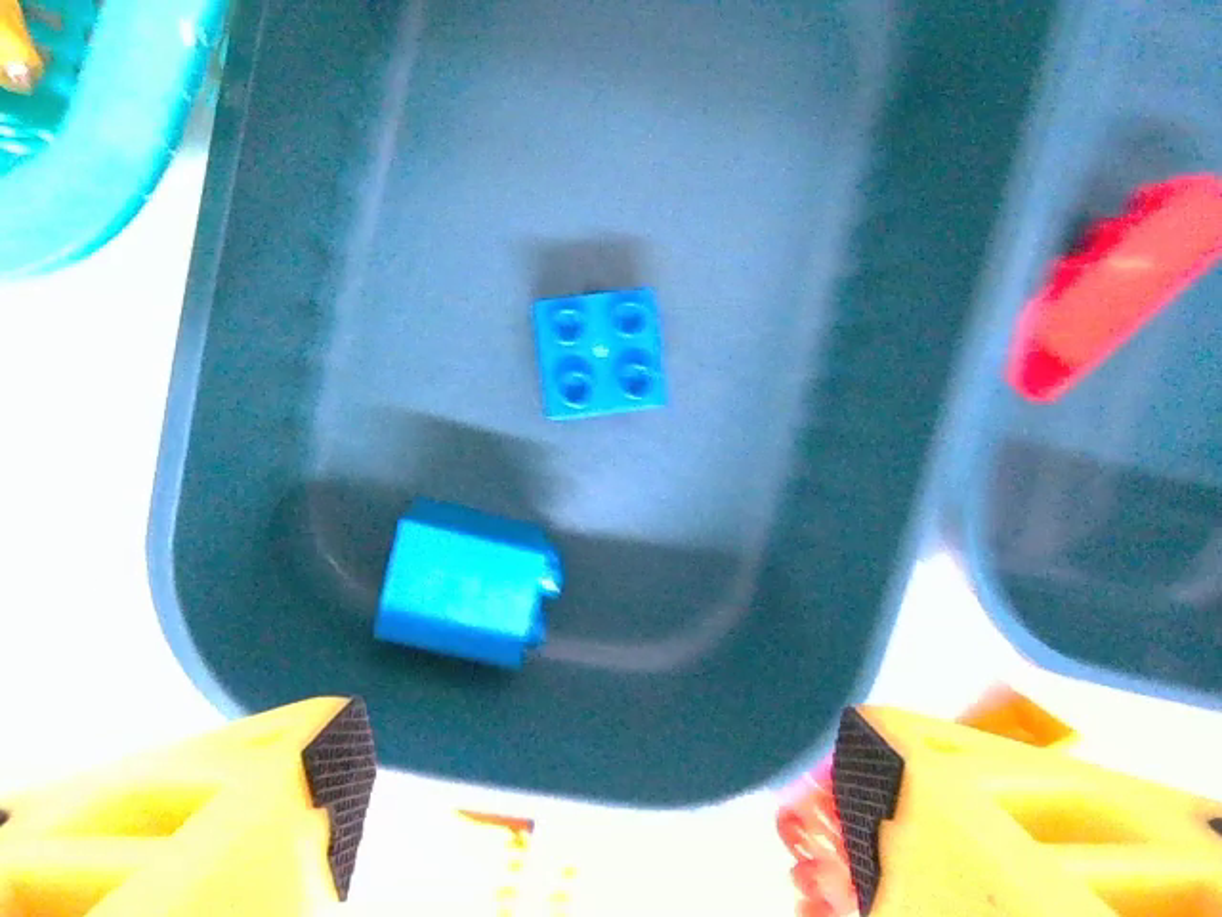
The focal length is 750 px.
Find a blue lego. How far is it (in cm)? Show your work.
Location: (600, 339)
Edge pixels: (540, 361), (661, 346)
Apparent size = √((661 - 540)² + (361 - 346)²) = 122 px
Real size ≈ 3.2 cm
Depth = focal length × real size / apparent size = 750 × 3.2 / 122 = 19.7 cm
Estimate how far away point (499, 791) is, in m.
0.166
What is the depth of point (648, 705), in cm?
20.9
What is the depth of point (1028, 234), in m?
0.159
